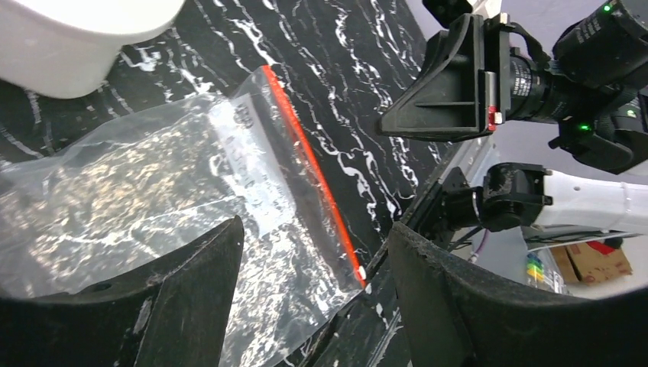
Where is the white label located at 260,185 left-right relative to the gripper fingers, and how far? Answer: Left: 6 centimeters
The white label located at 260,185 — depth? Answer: Around 34 centimeters
